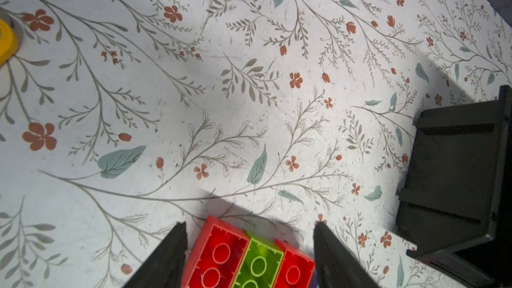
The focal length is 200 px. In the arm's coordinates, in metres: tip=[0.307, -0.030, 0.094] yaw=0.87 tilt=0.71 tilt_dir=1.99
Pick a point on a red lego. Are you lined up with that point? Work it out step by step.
Red lego: at (220, 248)
Going straight down, the gripper lands at: (215, 198)
Error right in the picture ≈ 0.001 m
Error up in the picture ≈ -0.031 m
Picture right, in the arm's axes = (cos(yaw), sin(yaw)) = (cos(0.87), sin(0.87)) = (0.645, 0.764)
Picture up, in the arm's axes = (-sin(yaw), cos(yaw)) = (-0.764, 0.645)
Move = error right * picture right + error up * picture up = 0.001 * (0.645, 0.764) + (-0.031) * (-0.764, 0.645) = (0.024, -0.019) m
New position = tip + move = (0.307, -0.030) + (0.024, -0.019) = (0.331, -0.049) m
Length of the move = sqrt(0.024^2 + (-0.019)^2) = 0.031 m
Lined up (within 0.02 m)? 0.031 >= 0.02, so no
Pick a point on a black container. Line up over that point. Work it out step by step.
Black container: at (468, 213)
Going straight down, the gripper lands at: (215, 198)
Error right in the picture ≈ 0.205 m
Error up in the picture ≈ -0.015 m
Picture right, in the arm's axes = (cos(yaw), sin(yaw)) = (cos(0.87), sin(0.87)) = (0.645, 0.764)
Picture up, in the arm's axes = (-sin(yaw), cos(yaw)) = (-0.764, 0.645)
Move = error right * picture right + error up * picture up = 0.205 * (0.645, 0.764) + (-0.015) * (-0.764, 0.645) = (0.144, 0.147) m
New position = tip + move = (0.307, -0.030) + (0.144, 0.147) = (0.451, 0.117) m
Length of the move = sqrt(0.144^2 + 0.147^2) = 0.206 m
Lined up before the move (within 0.02 m)? 0.206 >= 0.02, so no
